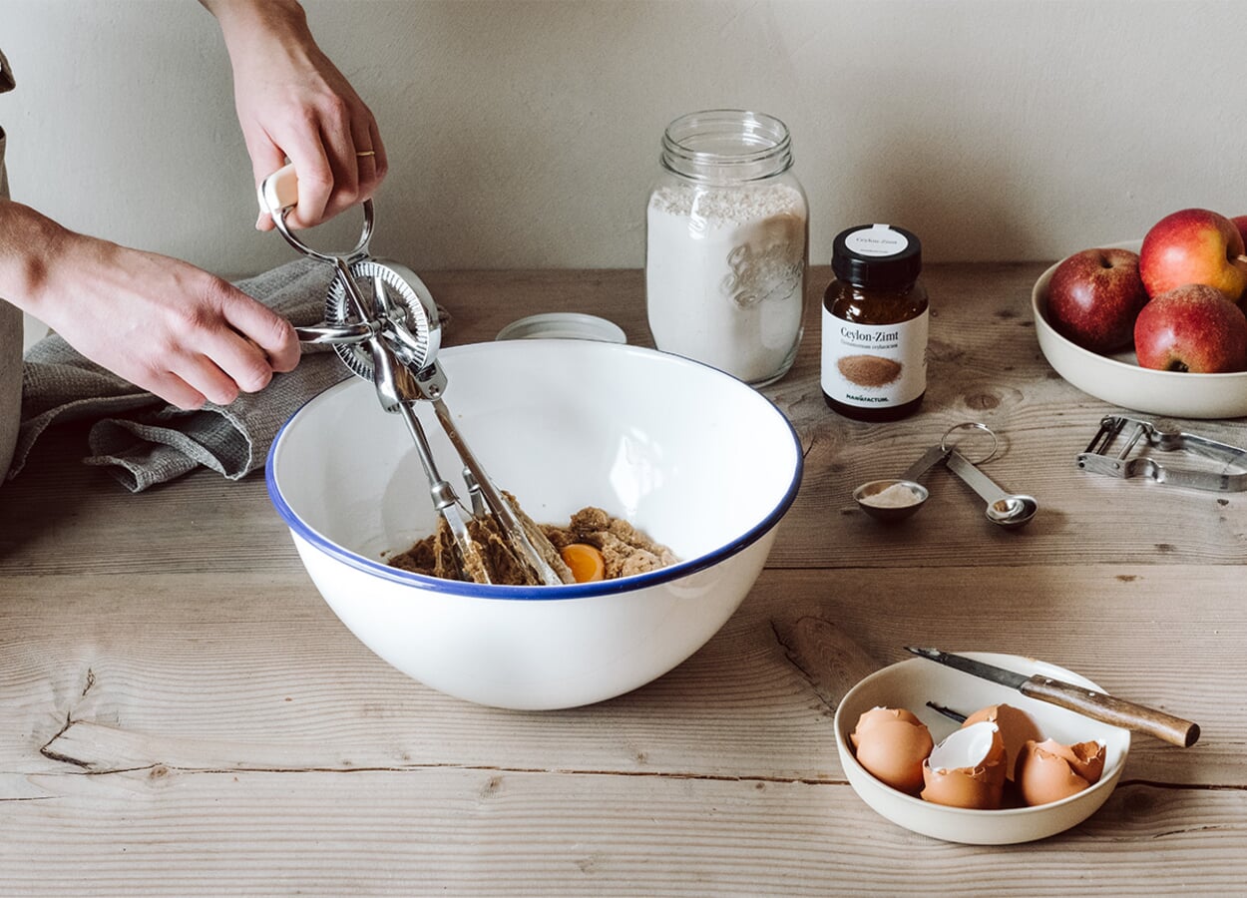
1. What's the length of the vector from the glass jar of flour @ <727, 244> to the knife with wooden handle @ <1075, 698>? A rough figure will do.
roughly 16 inches
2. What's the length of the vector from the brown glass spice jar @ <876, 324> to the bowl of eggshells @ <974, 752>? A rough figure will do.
roughly 14 inches
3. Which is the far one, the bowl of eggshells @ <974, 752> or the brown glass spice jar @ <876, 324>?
the brown glass spice jar
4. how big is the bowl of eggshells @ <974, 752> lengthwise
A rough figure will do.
roughly 5 inches
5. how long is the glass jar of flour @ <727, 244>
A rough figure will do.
roughly 7 inches
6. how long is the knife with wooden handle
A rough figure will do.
roughly 6 inches
